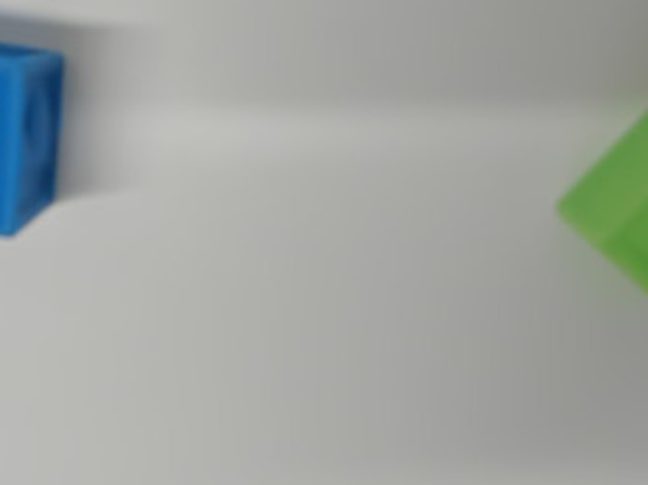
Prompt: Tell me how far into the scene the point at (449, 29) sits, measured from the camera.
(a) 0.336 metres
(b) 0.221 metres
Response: a

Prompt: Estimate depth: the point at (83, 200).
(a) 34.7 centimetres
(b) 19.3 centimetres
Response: a

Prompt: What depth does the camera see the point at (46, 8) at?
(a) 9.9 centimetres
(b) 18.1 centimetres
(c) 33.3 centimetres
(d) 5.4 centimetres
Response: c

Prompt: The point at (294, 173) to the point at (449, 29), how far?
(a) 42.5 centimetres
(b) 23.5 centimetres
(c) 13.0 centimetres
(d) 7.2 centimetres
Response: d

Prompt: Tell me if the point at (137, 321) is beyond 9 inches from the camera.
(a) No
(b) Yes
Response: b

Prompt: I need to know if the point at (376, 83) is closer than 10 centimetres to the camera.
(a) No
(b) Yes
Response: a

